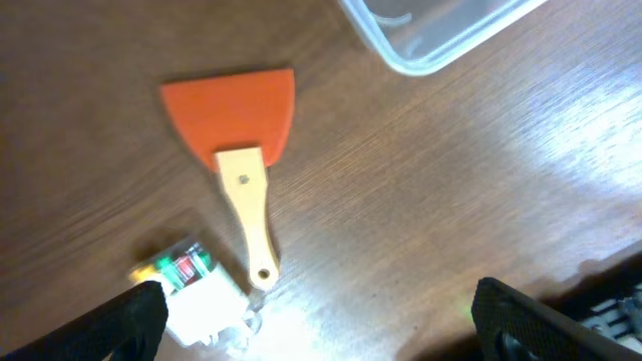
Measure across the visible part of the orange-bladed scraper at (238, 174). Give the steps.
True span ≈ 17.3 cm
Opposite edges: (226, 77), (252, 284)
Apparent span = √((252 - 226)² + (284 - 77)²) = 209 px
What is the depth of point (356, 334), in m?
0.332
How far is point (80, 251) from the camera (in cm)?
28.8
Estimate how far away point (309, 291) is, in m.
0.311
